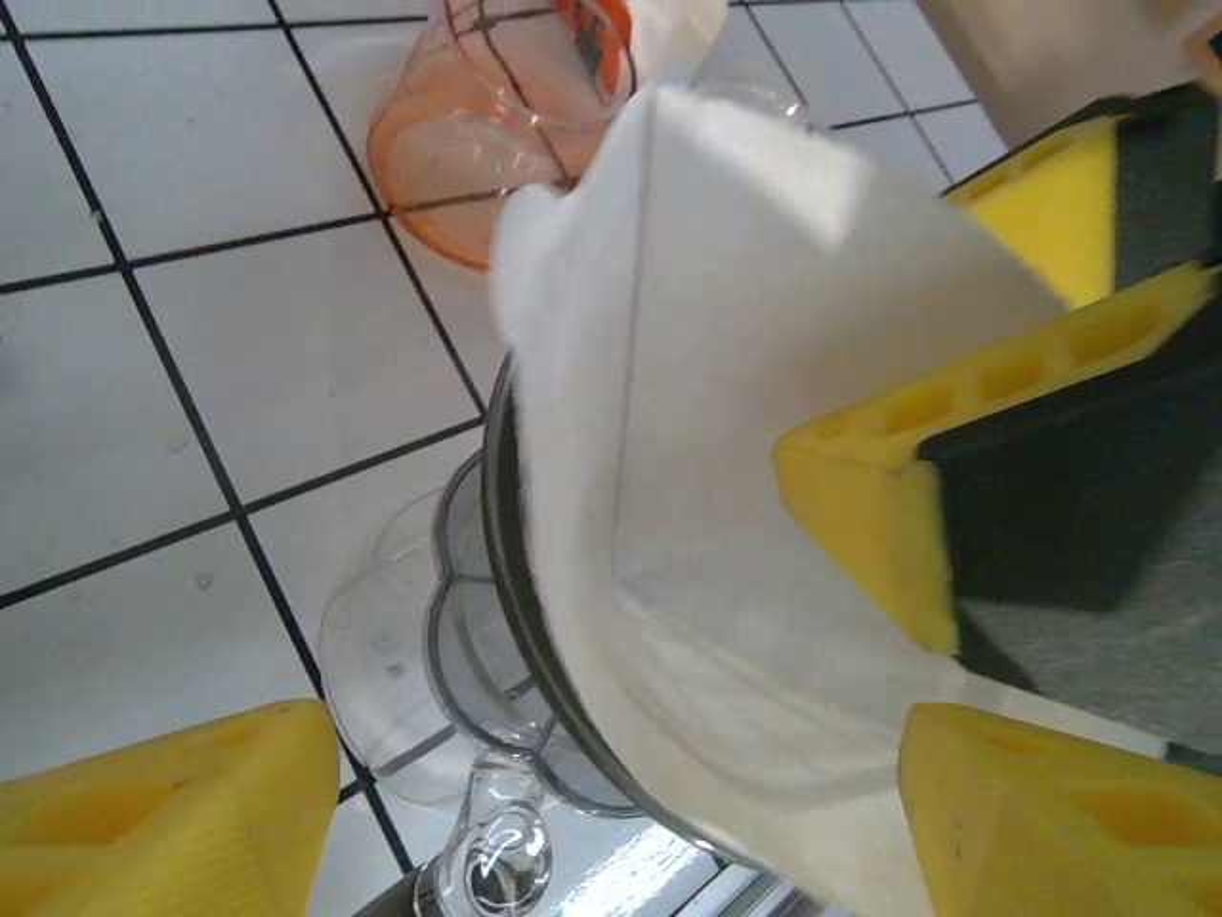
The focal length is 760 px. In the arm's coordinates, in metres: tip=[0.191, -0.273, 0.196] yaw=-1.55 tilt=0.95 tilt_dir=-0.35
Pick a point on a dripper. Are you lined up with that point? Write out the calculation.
Dripper: at (501, 554)
Going straight down, the gripper lands at: (360, 766)
Error right in the image ≈ -0.015 m (measured in the arm's xy plane; from this camera angle, the point appears right of the landing spot)
Error up in the image ≈ 0.023 m
Image right, in the arm's axes = (cos(yaw), sin(yaw)) = (cos(-1.55), sin(-1.55)) = (0.021, -1.000)
Image up, in the arm's axes = (-sin(yaw), cos(yaw)) = (1.000, 0.021)
Move = error right * image right + error up * image up = -0.015 * (0.021, -1.000) + 0.023 * (1.000, 0.021) = (0.023, 0.015) m
Goal = tip + move = (0.191, -0.273) + (0.023, 0.015) = (0.214, -0.258) m
Length of the move = sqrt(0.023^2 + 0.015^2) = 0.027 m
Lined up (within 0.02 m)? 0.027 >= 0.02, so no
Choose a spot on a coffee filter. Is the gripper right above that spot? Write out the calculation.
Coffee filter: at (726, 383)
Going straight down, the gripper lands at: (360, 766)
Error right in the image ≈ 0.018 m
Error up in the image ≈ 0.053 m
Image right, in the arm's axes = (cos(yaw), sin(yaw)) = (cos(-1.55), sin(-1.55)) = (0.021, -1.000)
Image up, in the arm's axes = (-sin(yaw), cos(yaw)) = (1.000, 0.021)
Move = error right * image right + error up * image up = 0.018 * (0.021, -1.000) + 0.053 * (1.000, 0.021) = (0.053, -0.017) m
Goal = tip + move = (0.191, -0.273) + (0.053, -0.017) = (0.244, -0.290) m
Length of the move = sqrt(0.053^2 + (-0.017)^2) = 0.056 m
Lined up (within 0.02 m)? 0.056 >= 0.02, so no
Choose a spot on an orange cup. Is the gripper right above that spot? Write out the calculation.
Orange cup: at (459, 134)
Going straight down, the gripper lands at: (360, 766)
Error right in the image ≈ 0.009 m
Error up in the image ≈ 0.272 m
Image right, in the arm's axes = (cos(yaw), sin(yaw)) = (cos(-1.55), sin(-1.55)) = (0.021, -1.000)
Image up, in the arm's axes = (-sin(yaw), cos(yaw)) = (1.000, 0.021)
Move = error right * image right + error up * image up = 0.009 * (0.021, -1.000) + 0.272 * (1.000, 0.021) = (0.272, -0.003) m
Goal = tip + move = (0.191, -0.273) + (0.272, -0.003) = (0.463, -0.276) m
Length of the move = sqrt(0.272^2 + (-0.003)^2) = 0.272 m
Lined up (within 0.02 m)? 0.272 >= 0.02, so no
